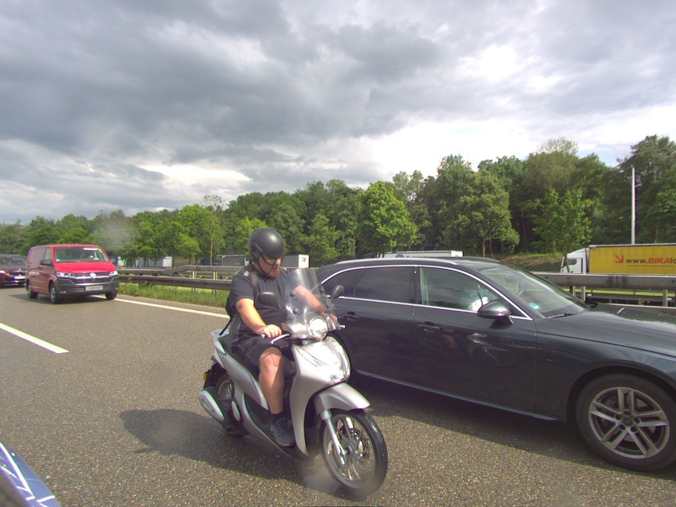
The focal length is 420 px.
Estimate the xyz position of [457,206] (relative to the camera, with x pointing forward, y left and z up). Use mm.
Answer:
(58540, -16793, 6331)

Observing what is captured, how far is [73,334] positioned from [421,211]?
223ft

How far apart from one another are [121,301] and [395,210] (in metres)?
33.1

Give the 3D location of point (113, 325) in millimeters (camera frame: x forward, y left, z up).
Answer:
(9517, 4989, -1562)

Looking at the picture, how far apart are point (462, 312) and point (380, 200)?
133 feet

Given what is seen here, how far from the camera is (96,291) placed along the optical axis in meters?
14.2

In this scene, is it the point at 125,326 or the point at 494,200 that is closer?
the point at 125,326

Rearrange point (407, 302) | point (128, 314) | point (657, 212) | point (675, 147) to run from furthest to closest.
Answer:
1. point (675, 147)
2. point (657, 212)
3. point (128, 314)
4. point (407, 302)

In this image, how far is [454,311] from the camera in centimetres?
465

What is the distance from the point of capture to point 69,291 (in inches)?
535

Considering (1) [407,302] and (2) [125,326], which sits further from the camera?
(2) [125,326]

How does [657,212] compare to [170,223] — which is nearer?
[657,212]

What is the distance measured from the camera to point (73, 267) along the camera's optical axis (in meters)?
14.0

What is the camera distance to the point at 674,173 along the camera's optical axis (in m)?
43.5

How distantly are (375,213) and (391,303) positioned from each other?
4024 centimetres

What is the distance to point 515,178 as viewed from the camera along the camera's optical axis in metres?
67.2

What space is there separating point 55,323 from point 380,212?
36857 millimetres

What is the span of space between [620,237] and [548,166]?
2019 cm

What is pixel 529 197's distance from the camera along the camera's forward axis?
253 ft

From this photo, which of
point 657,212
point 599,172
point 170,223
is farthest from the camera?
point 170,223

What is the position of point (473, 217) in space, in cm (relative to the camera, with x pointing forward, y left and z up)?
(5483, -1786, 459)

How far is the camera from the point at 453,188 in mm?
73063

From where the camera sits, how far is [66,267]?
45.7 feet
